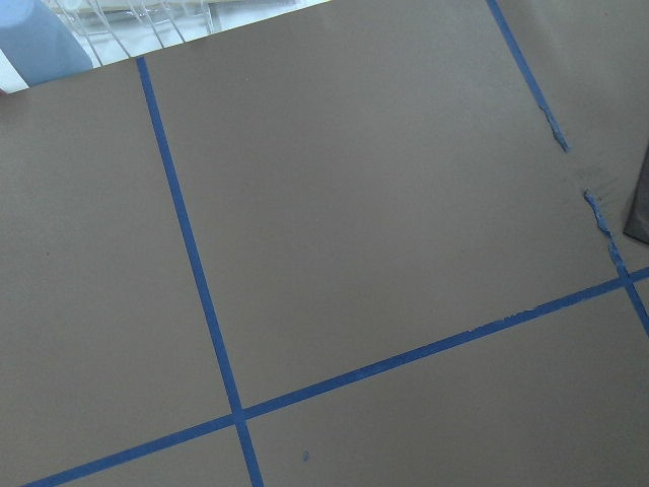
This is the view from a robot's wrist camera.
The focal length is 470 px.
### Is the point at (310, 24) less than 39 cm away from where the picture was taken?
no

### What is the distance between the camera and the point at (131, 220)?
roughly 48.2 cm

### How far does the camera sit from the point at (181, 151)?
roughly 50.0 cm

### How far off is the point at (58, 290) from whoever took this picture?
roughly 46.6 cm

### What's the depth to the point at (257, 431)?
roughly 43.7 cm

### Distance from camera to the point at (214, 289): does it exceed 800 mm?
no

